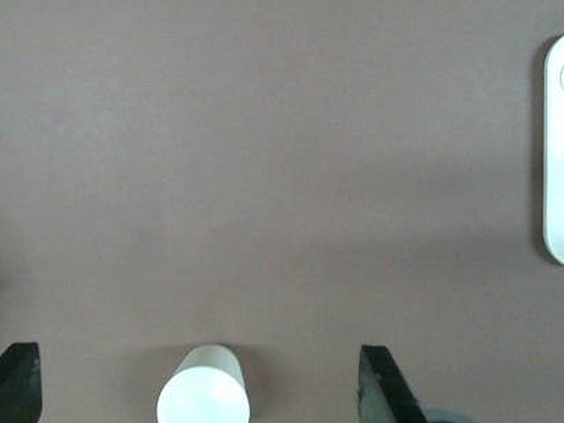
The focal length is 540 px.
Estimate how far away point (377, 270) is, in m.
0.52
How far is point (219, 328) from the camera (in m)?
0.53
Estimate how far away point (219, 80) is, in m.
0.52
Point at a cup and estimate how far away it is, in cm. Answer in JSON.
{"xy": [204, 401], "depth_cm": 44.3}
